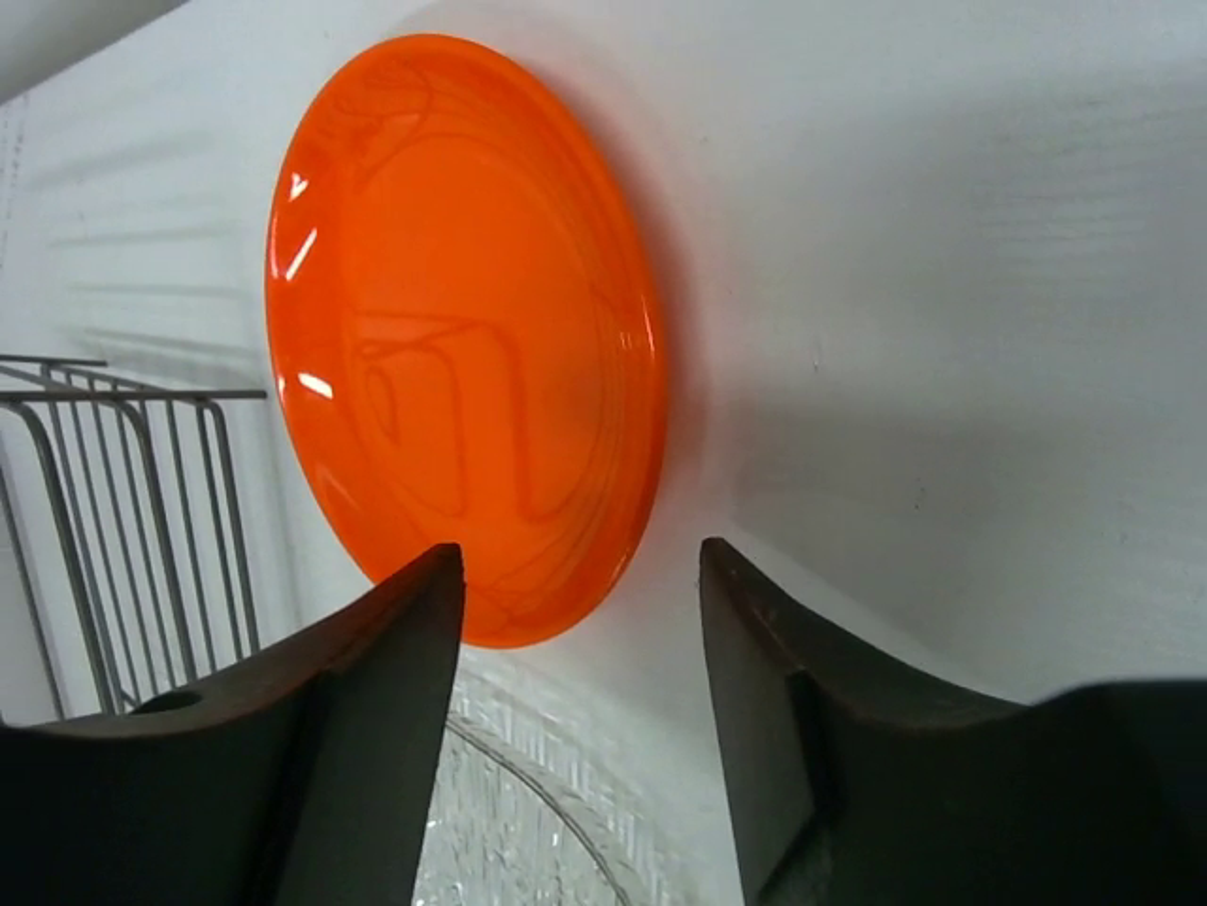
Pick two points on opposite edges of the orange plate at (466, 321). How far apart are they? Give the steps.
True size ≈ 14.5 cm
Edges: (406, 39), (527, 642)
Size in pixels = √((527 - 406)² + (642 - 39)²) = 615 px
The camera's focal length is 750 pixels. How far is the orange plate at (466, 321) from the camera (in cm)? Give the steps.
Depth = focal length × true size / size in pixels = 750 × 14.5 / 615 = 17.7 cm
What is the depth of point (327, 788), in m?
0.074
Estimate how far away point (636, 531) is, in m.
0.162
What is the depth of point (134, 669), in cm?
48.3
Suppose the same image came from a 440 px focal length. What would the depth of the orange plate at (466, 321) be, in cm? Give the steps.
Depth = focal length × true size / size in pixels = 440 × 14.5 / 615 = 10.4 cm
